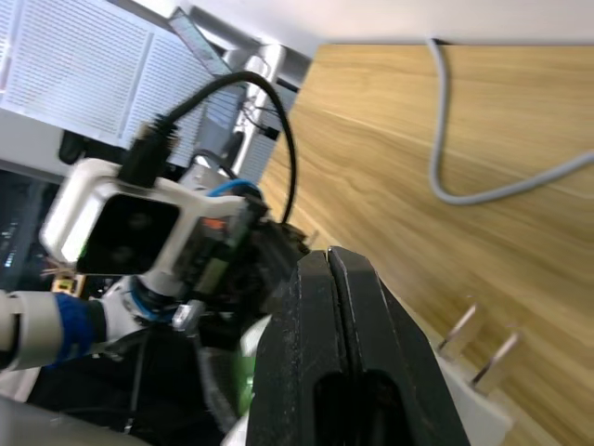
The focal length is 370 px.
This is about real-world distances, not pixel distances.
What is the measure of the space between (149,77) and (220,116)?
33.5 cm

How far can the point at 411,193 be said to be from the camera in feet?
1.21

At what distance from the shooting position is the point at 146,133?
0.550ft

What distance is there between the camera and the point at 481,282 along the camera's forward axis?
283mm

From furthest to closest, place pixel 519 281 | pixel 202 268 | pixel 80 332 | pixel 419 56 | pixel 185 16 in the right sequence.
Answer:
pixel 185 16
pixel 419 56
pixel 80 332
pixel 519 281
pixel 202 268

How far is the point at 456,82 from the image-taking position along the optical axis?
35.8 centimetres

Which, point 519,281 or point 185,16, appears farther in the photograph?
point 185,16

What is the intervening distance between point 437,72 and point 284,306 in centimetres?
38.7

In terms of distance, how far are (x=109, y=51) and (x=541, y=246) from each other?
48.82 inches

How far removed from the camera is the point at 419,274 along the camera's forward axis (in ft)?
1.10

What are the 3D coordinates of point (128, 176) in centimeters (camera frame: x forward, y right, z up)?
(16.8, -8.1, 2.2)

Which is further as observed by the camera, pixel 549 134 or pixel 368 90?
pixel 368 90

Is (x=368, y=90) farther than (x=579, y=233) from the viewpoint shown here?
Yes

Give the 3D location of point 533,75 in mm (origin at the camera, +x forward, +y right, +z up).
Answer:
(293, 193, 123)

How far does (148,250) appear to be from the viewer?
184 millimetres

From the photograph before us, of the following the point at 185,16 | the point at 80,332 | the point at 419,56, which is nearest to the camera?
the point at 80,332

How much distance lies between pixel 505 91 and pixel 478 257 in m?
0.15

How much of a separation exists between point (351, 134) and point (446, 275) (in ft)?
0.81

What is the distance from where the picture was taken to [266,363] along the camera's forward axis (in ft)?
0.21

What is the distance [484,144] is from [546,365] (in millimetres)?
182

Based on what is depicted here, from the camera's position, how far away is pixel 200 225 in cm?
19.9

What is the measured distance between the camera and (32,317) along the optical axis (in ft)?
0.96

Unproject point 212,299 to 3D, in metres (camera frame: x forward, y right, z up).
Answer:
(0.207, -0.051, -0.044)
